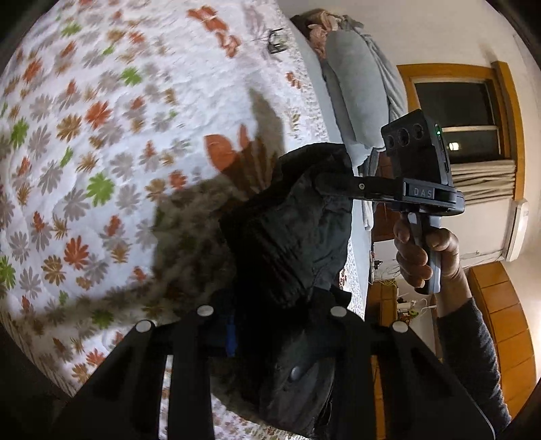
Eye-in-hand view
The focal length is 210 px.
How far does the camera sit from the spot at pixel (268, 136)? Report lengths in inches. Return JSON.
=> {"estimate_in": 9.3}
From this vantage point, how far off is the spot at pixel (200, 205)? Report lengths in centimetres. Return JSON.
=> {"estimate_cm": 12.7}
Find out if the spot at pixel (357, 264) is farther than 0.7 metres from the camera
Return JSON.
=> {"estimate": true}
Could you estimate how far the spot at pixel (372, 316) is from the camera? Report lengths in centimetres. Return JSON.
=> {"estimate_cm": 216.7}
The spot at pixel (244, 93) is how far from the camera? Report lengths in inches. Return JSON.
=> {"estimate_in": 7.3}
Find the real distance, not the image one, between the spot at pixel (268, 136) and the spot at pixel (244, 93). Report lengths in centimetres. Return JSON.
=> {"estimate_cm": 6.5}
